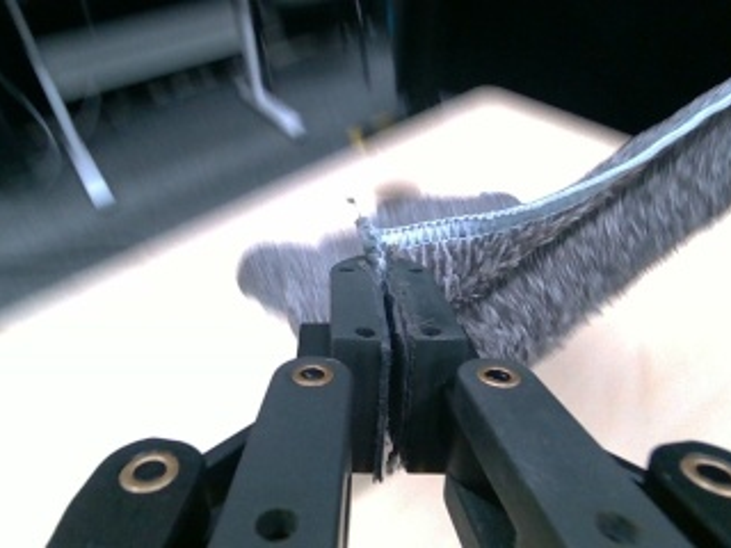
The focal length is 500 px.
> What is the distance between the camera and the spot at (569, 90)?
Approx. 93.7 centimetres.
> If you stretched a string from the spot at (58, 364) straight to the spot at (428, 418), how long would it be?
Approx. 35.1 centimetres.
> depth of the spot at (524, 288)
Approx. 17.2 centimetres.
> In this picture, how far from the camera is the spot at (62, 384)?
Approx. 33.1 centimetres.
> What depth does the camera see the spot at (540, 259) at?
Approx. 17.3 centimetres.
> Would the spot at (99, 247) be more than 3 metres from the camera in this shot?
No.
